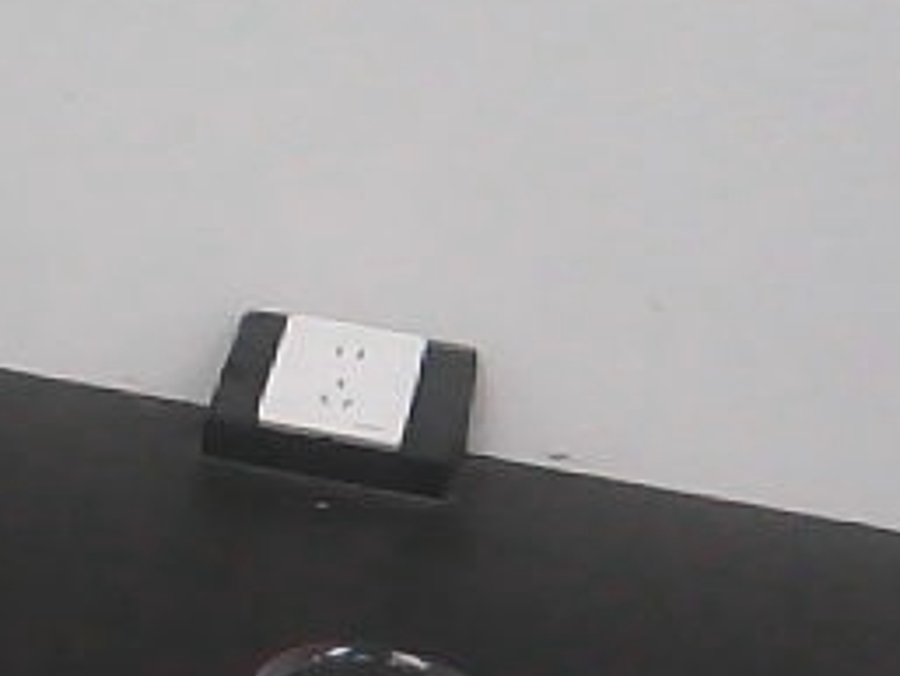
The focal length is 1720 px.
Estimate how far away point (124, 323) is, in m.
1.056
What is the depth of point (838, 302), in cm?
97.7
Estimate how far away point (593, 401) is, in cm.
102.1
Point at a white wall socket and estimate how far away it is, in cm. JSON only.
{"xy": [344, 376], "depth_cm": 99.6}
